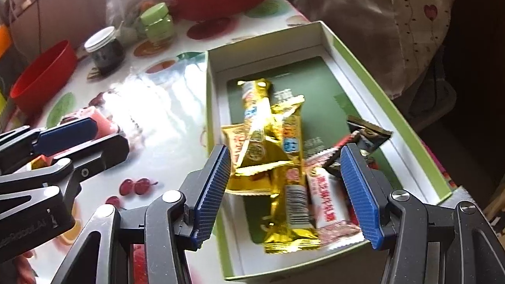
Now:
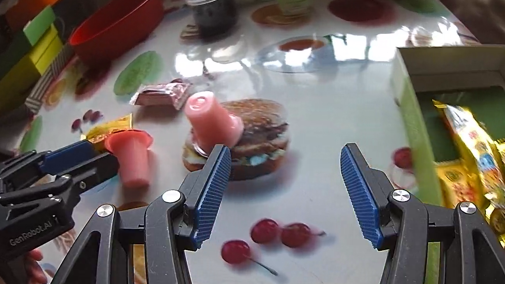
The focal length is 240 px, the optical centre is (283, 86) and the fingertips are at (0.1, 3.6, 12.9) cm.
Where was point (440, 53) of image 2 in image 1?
[250, 45]
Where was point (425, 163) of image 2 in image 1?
[210, 129]
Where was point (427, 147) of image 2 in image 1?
[213, 118]
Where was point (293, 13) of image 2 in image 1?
[160, 43]
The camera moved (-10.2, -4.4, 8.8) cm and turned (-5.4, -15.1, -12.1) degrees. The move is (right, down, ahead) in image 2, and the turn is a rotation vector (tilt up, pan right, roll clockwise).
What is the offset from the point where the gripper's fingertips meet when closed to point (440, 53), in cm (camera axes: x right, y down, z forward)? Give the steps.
Same point in image 1: (250, 45)
Lens distortion: too large to triangulate
Depth by eye ≈ 19.0 cm
Right of the camera ≈ 14.8 cm
Down from the camera ≈ -3.1 cm
Offset = (right, down, depth) - fingertips = (14.8, -3.1, 19.0) - (0.1, 3.6, 12.9) = (14.7, -6.7, 6.1) cm
Would closing now pinch that exact spot? no
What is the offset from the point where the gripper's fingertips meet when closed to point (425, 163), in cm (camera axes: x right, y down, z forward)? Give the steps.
Same point in image 1: (210, 129)
Lens distortion: too large to triangulate
Depth by eye ≈ 12.8 cm
Right of the camera ≈ 9.0 cm
Down from the camera ≈ 4.9 cm
Offset = (right, down, depth) - fingertips = (9.0, 4.9, 12.8) - (0.1, 3.6, 12.9) = (8.9, 1.3, -0.1) cm
Would closing now pinch that exact spot? no
